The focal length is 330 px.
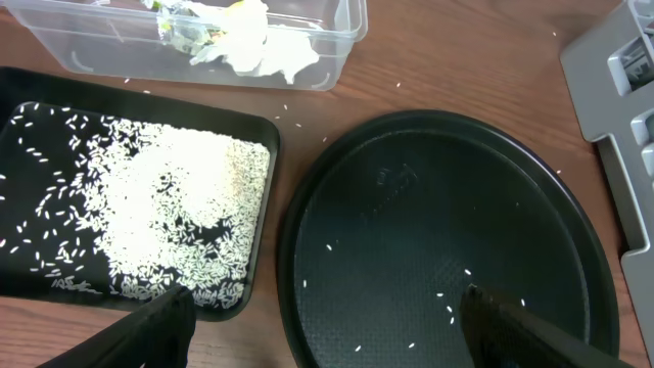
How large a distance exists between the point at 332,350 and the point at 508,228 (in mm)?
238

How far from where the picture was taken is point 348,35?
0.310m

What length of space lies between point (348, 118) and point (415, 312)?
0.224 metres

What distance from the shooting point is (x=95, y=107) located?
0.331m

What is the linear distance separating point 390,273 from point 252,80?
25.8 centimetres

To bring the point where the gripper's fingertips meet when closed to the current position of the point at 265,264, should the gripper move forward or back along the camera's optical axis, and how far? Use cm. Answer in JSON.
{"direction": "forward", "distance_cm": 22.3}

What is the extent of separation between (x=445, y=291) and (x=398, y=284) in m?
0.051

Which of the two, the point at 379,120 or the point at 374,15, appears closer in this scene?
the point at 379,120

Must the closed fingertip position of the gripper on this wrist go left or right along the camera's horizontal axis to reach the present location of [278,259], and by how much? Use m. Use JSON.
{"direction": "left", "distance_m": 0.049}

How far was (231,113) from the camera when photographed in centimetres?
34.5

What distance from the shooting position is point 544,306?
1.160 feet

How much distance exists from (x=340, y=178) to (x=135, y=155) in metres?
0.209

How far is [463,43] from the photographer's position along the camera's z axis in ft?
1.548

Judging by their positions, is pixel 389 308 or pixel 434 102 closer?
pixel 389 308

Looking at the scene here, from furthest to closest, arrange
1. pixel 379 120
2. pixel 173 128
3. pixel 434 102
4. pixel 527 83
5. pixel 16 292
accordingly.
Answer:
pixel 527 83
pixel 434 102
pixel 379 120
pixel 173 128
pixel 16 292

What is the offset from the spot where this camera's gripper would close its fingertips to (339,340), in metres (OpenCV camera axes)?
(0.009, 0.110, 0.208)

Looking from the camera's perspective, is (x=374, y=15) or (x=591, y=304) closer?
(x=591, y=304)

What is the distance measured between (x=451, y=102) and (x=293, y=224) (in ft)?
0.860

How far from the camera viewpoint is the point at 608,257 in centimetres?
39.4

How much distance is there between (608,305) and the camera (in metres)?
0.358

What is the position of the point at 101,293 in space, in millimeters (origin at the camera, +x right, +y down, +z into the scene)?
(-197, 94, 281)

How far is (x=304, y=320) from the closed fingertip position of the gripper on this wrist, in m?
0.228

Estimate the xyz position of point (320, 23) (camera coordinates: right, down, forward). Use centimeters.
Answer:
(-1.5, -21.0, 43.1)

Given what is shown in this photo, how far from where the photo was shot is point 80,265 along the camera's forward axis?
0.938 ft

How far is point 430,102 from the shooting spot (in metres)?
0.424

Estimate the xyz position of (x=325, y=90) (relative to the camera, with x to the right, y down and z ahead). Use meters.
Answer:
(-0.007, -0.113, 0.400)

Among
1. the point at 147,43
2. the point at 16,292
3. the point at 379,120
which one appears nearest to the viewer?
the point at 16,292
